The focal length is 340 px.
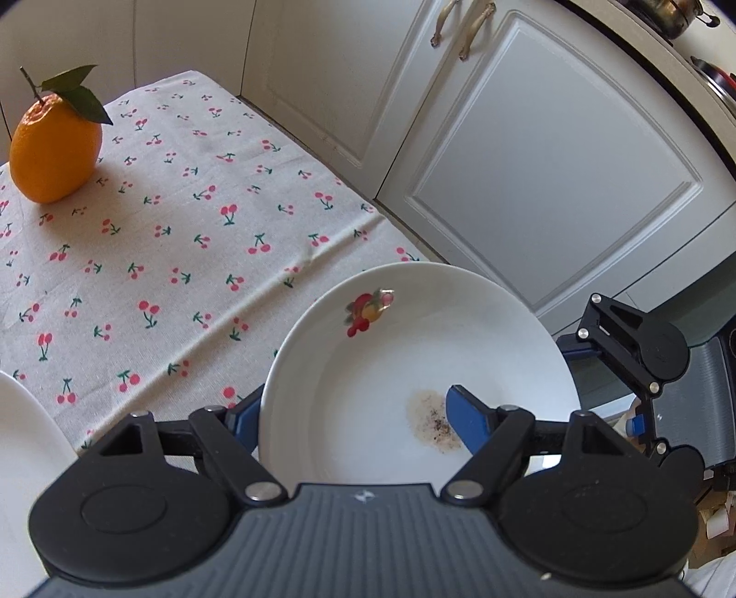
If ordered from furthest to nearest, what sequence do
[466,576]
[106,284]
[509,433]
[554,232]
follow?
1. [554,232]
2. [106,284]
3. [509,433]
4. [466,576]

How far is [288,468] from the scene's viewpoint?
0.12 m

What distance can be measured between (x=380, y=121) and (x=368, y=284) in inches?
28.17

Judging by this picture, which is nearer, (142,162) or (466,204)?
(142,162)

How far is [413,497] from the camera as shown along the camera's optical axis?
0.06m

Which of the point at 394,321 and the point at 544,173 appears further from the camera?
the point at 544,173

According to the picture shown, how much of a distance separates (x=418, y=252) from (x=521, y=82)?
498 millimetres

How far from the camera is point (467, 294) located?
18.5 cm

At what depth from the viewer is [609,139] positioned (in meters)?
0.43

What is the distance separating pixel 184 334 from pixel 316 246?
10.3 centimetres

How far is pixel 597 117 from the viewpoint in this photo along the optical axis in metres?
0.42

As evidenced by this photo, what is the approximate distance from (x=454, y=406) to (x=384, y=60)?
75.3 centimetres

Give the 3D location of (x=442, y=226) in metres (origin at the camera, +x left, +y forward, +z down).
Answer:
(-0.196, 0.824, -0.208)

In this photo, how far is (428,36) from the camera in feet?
1.66

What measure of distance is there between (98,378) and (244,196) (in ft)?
0.50

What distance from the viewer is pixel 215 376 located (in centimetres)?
16.8

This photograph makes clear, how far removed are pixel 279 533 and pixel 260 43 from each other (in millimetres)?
1156

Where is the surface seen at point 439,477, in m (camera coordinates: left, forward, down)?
(-0.037, 0.153, 0.083)

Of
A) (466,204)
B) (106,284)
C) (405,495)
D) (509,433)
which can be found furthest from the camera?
(466,204)

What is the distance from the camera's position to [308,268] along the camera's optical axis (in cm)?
21.5

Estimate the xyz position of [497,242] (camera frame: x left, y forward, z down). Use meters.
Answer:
(-0.309, 0.746, -0.156)

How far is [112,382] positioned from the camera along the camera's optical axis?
145 millimetres

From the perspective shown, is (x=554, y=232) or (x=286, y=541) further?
(x=554, y=232)
